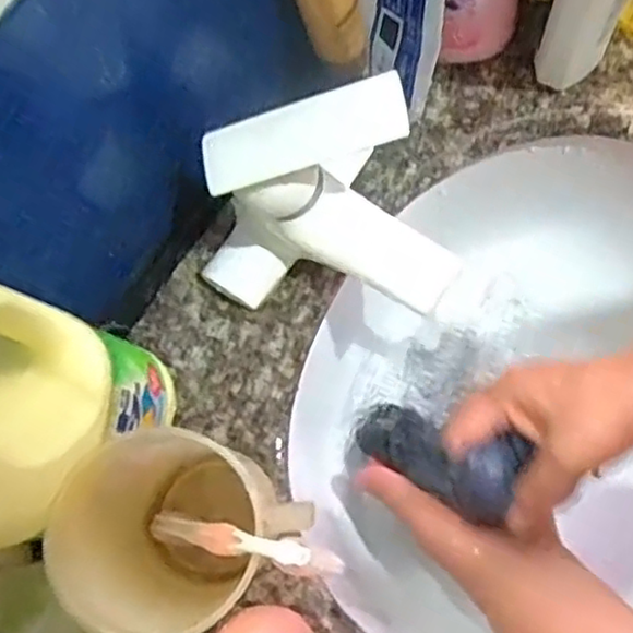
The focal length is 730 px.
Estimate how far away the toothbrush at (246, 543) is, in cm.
31.7
